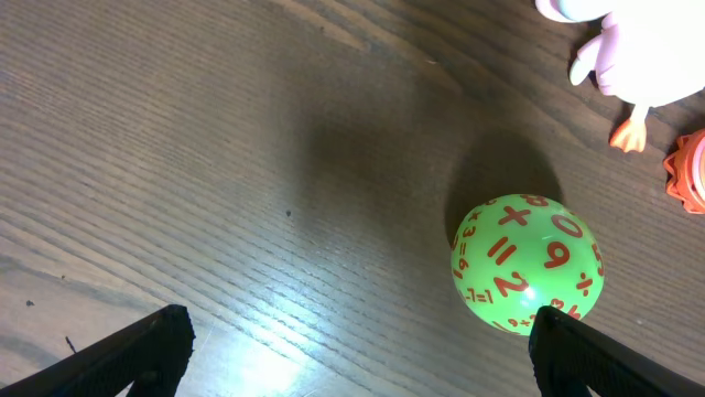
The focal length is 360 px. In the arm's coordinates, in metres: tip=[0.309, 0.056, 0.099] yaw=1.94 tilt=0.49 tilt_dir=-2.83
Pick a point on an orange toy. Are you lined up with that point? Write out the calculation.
Orange toy: pixel (689, 171)
Going straight down, the gripper lands at: (348, 263)
Error right in the picture: about 0.185 m
Error up in the picture: about 0.053 m
Picture right, in the arm's axes = (cos(yaw), sin(yaw)) = (cos(1.94), sin(1.94)) = (-0.361, 0.933)
Picture up, in the arm's axes = (-sin(yaw), cos(yaw)) = (-0.933, -0.361)
Move = error right * picture right + error up * picture up = 0.185 * (-0.361, 0.933) + 0.053 * (-0.933, -0.361) = (-0.116, 0.153) m
New position = tip + move = (0.309, 0.056) + (-0.116, 0.153) = (0.193, 0.209) m
Distance to move = sqrt((-0.116)^2 + 0.153^2) = 0.192 m
Lined up (within 0.02 m)? 0.192 >= 0.02, so no
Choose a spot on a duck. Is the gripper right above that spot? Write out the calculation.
Duck: pixel (628, 55)
Going straight down, the gripper lands at: (348, 263)
Error right in the picture: about 0.139 m
Error up in the picture: about 0.109 m
Picture right, in the arm's axes = (cos(yaw), sin(yaw)) = (cos(1.94), sin(1.94)) = (-0.361, 0.933)
Picture up, in the arm's axes = (-sin(yaw), cos(yaw)) = (-0.933, -0.361)
Move = error right * picture right + error up * picture up = 0.139 * (-0.361, 0.933) + 0.109 * (-0.933, -0.361) = (-0.152, 0.090) m
New position = tip + move = (0.309, 0.056) + (-0.152, 0.090) = (0.157, 0.146) m
Distance to move = sqrt((-0.152)^2 + 0.090^2) = 0.177 m
Lined up (within 0.02 m)? 0.177 >= 0.02, so no
